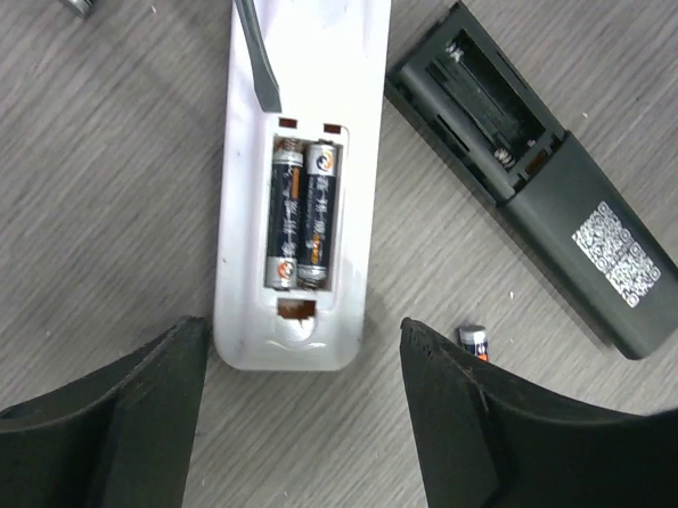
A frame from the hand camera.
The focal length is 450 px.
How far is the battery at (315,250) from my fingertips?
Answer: 0.028 metres
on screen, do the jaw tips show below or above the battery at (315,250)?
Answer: below
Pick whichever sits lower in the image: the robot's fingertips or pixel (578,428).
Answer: pixel (578,428)
